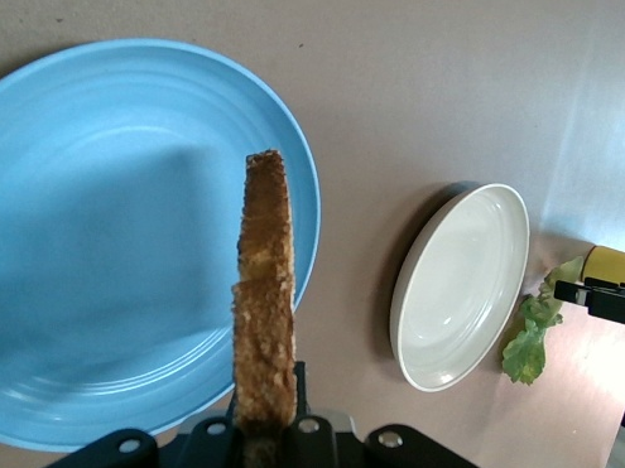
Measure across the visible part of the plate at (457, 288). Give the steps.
Real span ≈ 19.9 cm
Edge pixels: (414, 385), (502, 184)
Span in the image = √((502 - 414)² + (385 - 184)²) = 219 px
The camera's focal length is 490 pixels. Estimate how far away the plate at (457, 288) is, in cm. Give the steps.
Distance from the camera = focal length × real span / span in the image = 490 × 19.9 / 219 = 44.5 cm
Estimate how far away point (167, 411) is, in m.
0.267
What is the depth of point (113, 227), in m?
0.236
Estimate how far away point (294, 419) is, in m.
0.120
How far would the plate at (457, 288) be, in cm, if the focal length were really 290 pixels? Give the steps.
Distance from the camera = focal length × real span / span in the image = 290 × 19.9 / 219 = 26.4 cm
